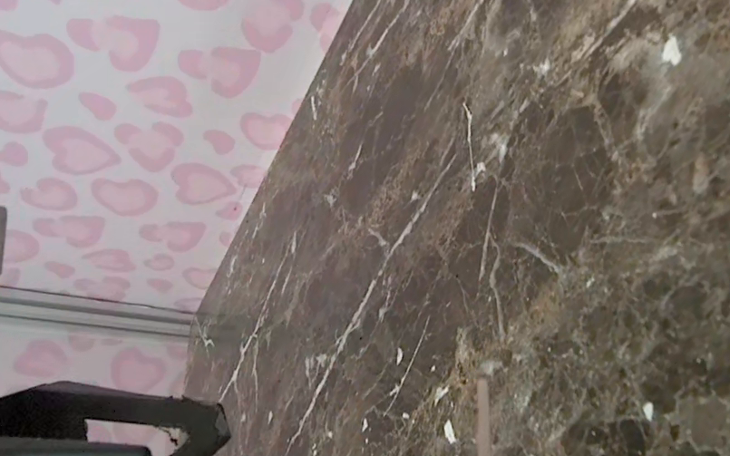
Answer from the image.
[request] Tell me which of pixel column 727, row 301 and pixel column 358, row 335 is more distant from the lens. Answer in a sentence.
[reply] In this photo, of pixel column 727, row 301 and pixel column 358, row 335, the more distant one is pixel column 358, row 335.
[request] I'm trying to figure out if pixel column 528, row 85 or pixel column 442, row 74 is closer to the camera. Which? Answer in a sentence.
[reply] From the camera's viewpoint, the closer of pixel column 528, row 85 and pixel column 442, row 74 is pixel column 528, row 85.
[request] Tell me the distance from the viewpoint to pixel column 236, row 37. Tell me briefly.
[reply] Pixel column 236, row 37 is at a depth of 650 millimeters.
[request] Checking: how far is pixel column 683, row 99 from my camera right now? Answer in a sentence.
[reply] Measured from the camera, pixel column 683, row 99 is 196 millimeters away.
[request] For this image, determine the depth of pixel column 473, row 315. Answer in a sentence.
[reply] The camera is separated from pixel column 473, row 315 by 293 millimeters.
